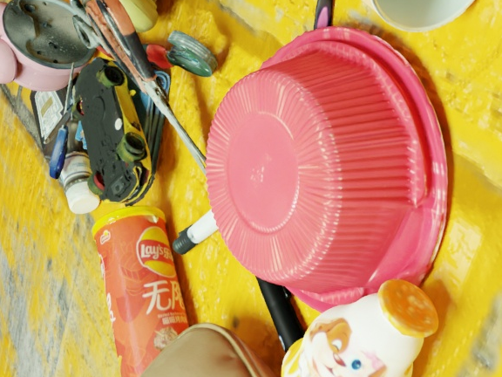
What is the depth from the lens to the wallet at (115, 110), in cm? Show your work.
Edge pixels: (96, 58), (154, 173)
True size across the line of sight ≈ 13.2 cm
Size in the image = √((154 − 96)² + (173 − 58)²) = 129 px
Focal length ≈ 800 px
Distance = focal length × true size / size in the image = 800 × 13.2 / 129 = 81.9 cm
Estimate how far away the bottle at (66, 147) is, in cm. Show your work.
Edge pixels: (51, 91), (79, 214)
True size across the line of sight ≈ 15.3 cm
Size in the image = √((79 − 51)² + (214 − 91)²) = 126 px
Distance = focal length × true size / size in the image = 800 × 15.3 / 126 = 97.1 cm
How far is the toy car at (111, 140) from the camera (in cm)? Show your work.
Edge pixels: (105, 60), (132, 204)
True size across the line of sight ≈ 14.1 cm
Size in the image = √((132 − 105)² + (204 − 60)²) = 147 px
Distance = focal length × true size / size in the image = 800 × 14.1 / 147 = 76.7 cm
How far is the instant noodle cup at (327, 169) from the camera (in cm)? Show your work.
Edge pixels: (327, 26), (327, 308)
True size across the line of sight ≈ 18.3 cm
Size in the image = 308 − 26 = 282 px
Distance = focal length × true size / size in the image = 800 × 18.3 / 282 = 51.9 cm
